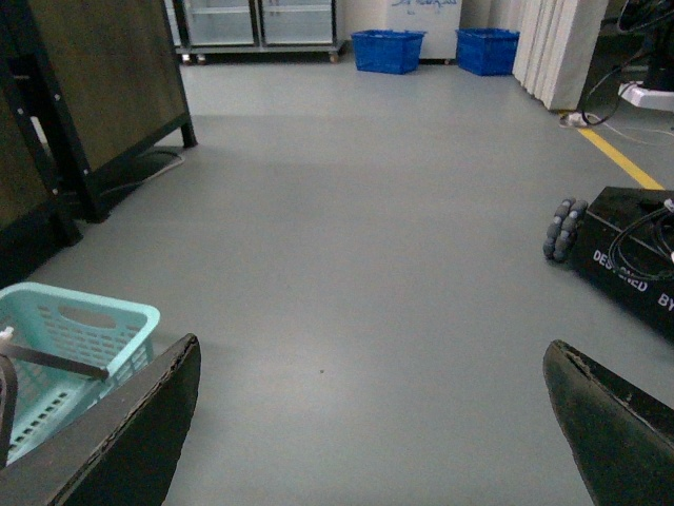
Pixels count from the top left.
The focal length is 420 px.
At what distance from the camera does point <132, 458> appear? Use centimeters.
~7.2 centimeters.
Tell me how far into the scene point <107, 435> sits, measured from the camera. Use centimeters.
~6.6 centimeters.
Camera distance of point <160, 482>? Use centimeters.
~8.2 centimeters.
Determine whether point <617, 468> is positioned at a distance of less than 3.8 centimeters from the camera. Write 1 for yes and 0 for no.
0
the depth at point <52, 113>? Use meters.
~1.118 meters.
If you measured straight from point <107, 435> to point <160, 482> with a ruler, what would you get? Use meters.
~0.022 meters.
